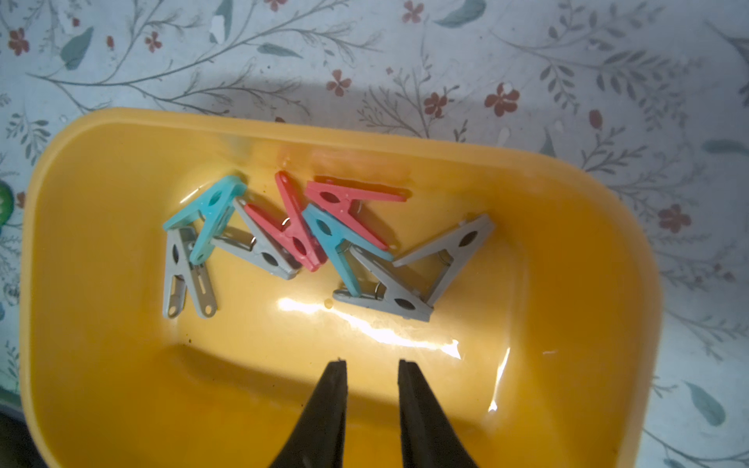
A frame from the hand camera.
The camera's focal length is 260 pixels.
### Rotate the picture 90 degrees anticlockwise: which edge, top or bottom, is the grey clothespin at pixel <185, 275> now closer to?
bottom

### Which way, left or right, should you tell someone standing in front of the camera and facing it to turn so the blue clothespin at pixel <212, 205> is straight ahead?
right

